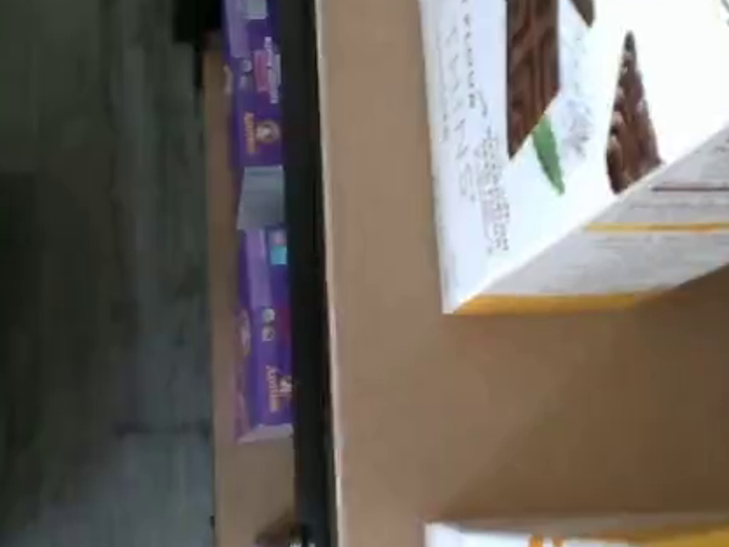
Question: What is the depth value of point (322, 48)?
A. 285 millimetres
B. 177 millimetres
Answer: A

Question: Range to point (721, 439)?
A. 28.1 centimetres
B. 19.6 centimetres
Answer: A

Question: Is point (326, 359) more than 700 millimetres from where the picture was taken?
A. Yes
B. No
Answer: B

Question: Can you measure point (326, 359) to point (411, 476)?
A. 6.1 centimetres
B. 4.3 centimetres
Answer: B

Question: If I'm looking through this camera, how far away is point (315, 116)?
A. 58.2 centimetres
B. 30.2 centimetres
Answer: B

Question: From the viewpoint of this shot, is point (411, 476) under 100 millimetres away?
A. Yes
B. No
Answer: B

